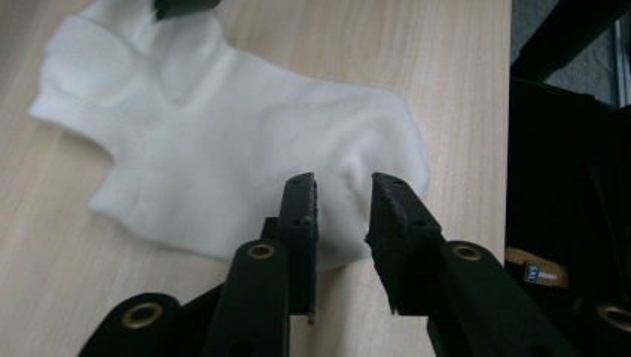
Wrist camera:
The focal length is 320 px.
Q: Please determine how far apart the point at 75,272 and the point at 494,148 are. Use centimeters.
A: 17.6 centimeters
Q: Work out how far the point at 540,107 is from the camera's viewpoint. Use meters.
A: Close to 0.268 meters.
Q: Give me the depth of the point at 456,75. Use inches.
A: 6.0 inches, roughly.
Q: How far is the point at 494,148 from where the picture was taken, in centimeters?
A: Close to 14.6 centimeters.
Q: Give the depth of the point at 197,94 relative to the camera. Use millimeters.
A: The camera is 135 millimeters from the point at 197,94.
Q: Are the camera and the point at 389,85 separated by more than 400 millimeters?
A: No
